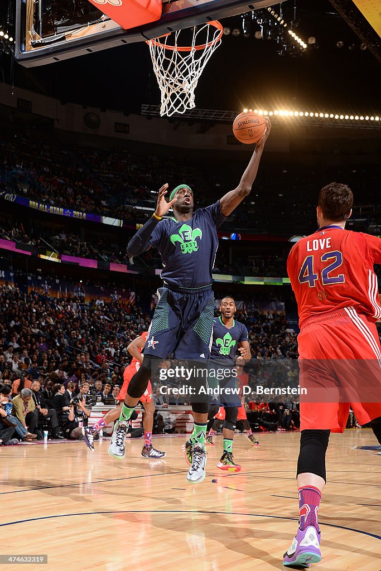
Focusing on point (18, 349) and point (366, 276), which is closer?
point (366, 276)

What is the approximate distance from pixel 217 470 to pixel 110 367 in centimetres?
1475

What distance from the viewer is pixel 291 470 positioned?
7672 millimetres

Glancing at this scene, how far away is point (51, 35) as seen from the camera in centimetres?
532

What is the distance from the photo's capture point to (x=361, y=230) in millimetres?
30047

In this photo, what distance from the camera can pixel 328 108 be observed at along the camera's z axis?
101 feet

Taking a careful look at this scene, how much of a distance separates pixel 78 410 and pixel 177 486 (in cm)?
820

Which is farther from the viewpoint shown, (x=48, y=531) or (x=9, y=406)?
(x=9, y=406)

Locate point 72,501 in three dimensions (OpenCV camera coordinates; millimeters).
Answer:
(-1017, 1863, 4859)

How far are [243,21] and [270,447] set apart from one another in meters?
11.0

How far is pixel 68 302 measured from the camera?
25.6 metres

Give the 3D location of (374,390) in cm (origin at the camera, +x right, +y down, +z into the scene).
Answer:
(101, 58, 309)

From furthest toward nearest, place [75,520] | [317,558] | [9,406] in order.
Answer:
[9,406] > [75,520] > [317,558]

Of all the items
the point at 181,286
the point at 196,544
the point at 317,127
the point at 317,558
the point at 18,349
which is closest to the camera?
the point at 317,558

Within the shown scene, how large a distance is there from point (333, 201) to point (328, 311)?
0.69 meters

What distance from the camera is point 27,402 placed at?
12.1 meters

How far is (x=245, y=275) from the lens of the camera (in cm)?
3206

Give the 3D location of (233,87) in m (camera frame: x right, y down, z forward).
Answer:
(2.39, -10.99, 31.23)

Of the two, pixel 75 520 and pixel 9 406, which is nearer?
pixel 75 520

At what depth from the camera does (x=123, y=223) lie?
29.5 meters

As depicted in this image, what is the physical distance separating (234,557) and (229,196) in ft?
10.6

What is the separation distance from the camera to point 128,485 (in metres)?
5.95

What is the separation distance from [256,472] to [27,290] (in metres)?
19.6
